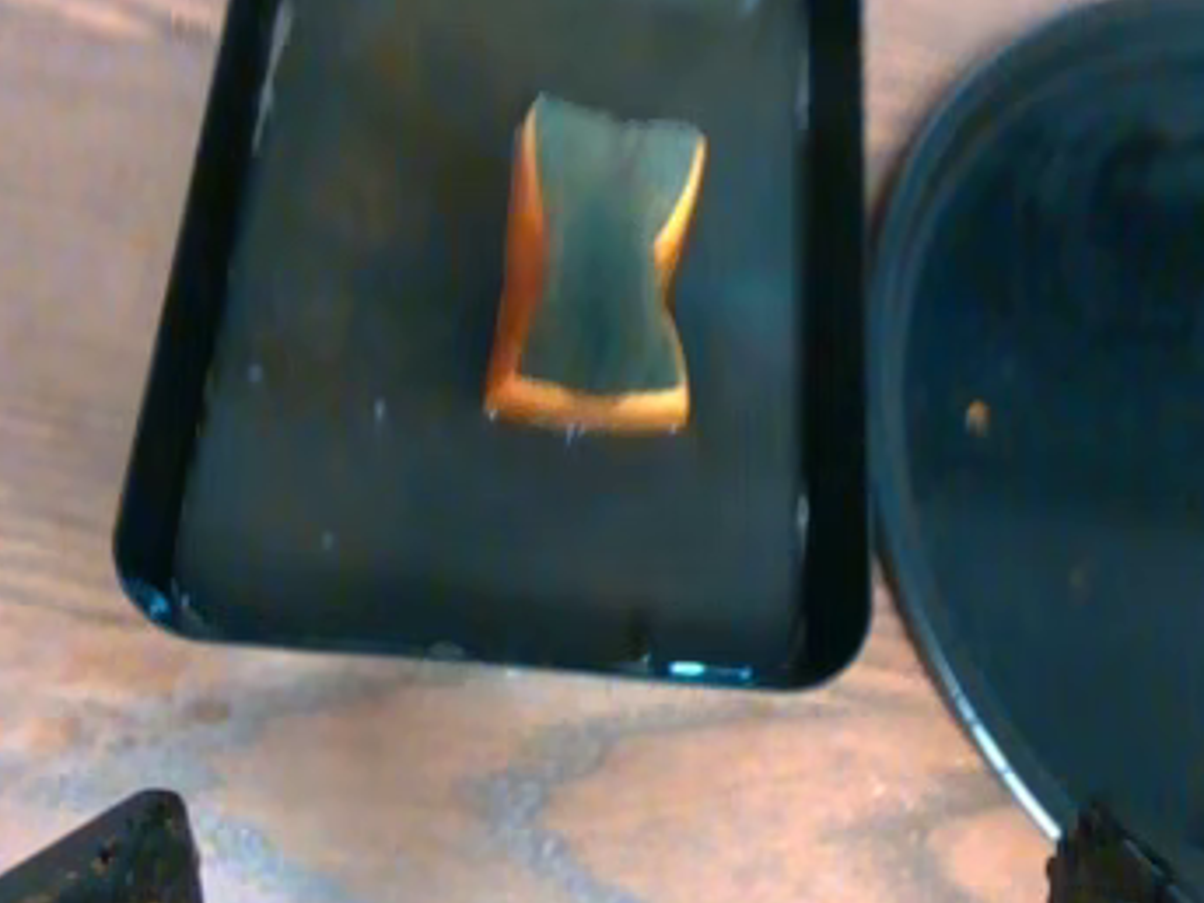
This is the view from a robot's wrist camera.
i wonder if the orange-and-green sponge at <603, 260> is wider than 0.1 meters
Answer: no
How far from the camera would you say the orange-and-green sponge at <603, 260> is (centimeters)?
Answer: about 31.5 centimeters
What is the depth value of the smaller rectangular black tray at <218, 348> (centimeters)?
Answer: about 31.5 centimeters
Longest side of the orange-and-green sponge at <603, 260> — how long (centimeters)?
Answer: about 9.2 centimeters
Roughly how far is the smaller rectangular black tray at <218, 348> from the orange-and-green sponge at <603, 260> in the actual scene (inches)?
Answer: about 4.3 inches
